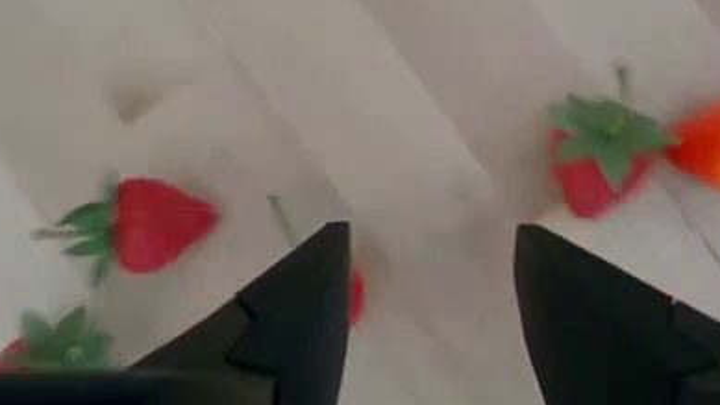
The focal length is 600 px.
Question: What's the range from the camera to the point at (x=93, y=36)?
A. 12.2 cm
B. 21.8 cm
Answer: B.

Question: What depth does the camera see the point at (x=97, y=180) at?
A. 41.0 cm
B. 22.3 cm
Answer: B.

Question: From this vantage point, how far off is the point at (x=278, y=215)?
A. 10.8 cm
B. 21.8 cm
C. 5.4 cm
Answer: B.

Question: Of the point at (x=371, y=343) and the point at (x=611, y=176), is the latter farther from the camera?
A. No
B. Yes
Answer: A.

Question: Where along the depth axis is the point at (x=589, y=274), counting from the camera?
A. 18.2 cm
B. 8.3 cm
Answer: B.

